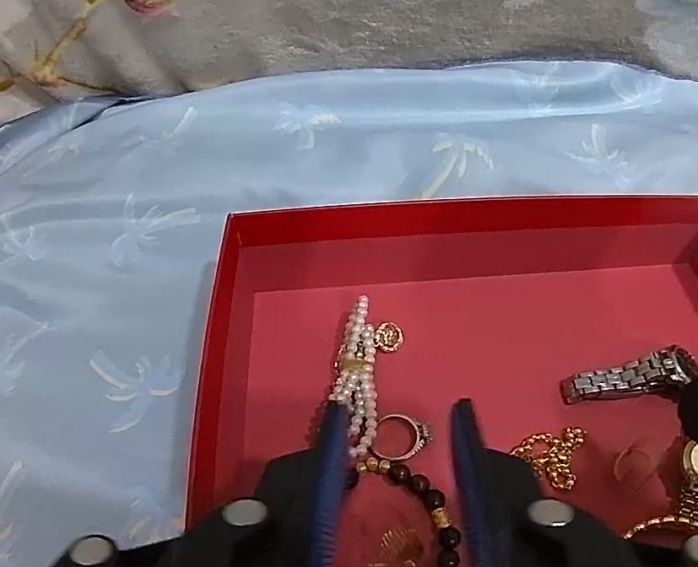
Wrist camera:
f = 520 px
Q: Camera distance of the surface at x=170, y=141?
Options: 30.5 cm | 86.5 cm | 51.4 cm
A: 30.5 cm
Q: Can you tell how far the surface at x=240, y=172 is from the camera?
Options: 20.0 cm | 14.0 cm | 28.7 cm | 9.8 cm
A: 28.7 cm
Q: From the camera's point of view, which is nearer: the surface at x=573, y=181 or the surface at x=124, y=64?
Options: the surface at x=573, y=181 | the surface at x=124, y=64
A: the surface at x=573, y=181
Q: Judging from the image, how far is the surface at x=573, y=181 from the surface at x=608, y=130?
Options: 6.0 cm | 8.8 cm
A: 6.0 cm
Q: How much farther off is the surface at x=25, y=148 than the surface at x=290, y=224?
Options: 7.1 cm | 12.5 cm
A: 12.5 cm
Q: Is the gap between the camera and the surface at x=608, y=130 smaller than 20 cm?
Options: No | Yes
A: No
